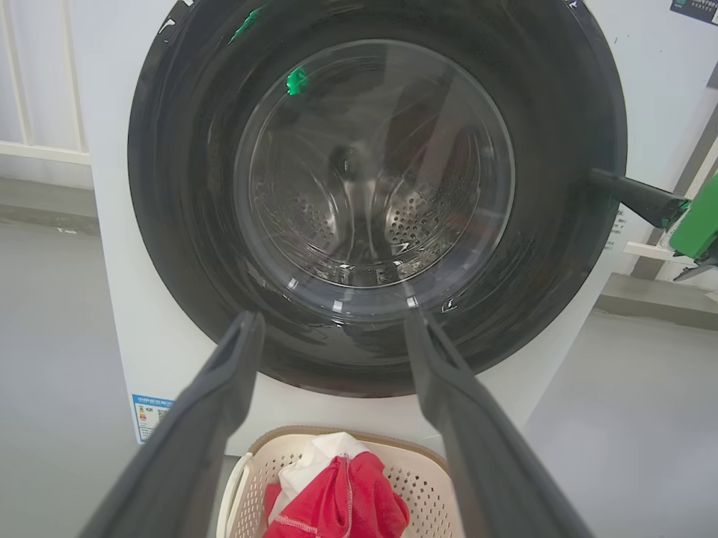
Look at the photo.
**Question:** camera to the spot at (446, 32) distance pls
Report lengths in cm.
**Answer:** About 33.3 centimetres.

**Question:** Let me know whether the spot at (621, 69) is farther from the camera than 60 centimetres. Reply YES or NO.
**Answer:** NO.

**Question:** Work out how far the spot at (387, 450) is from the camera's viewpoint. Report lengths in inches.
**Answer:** About 20.8 inches.

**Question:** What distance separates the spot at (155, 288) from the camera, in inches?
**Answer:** About 17.2 inches.

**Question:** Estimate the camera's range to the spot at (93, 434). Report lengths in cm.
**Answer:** About 53.6 centimetres.

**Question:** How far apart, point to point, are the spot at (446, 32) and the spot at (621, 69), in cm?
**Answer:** About 16.4 centimetres.

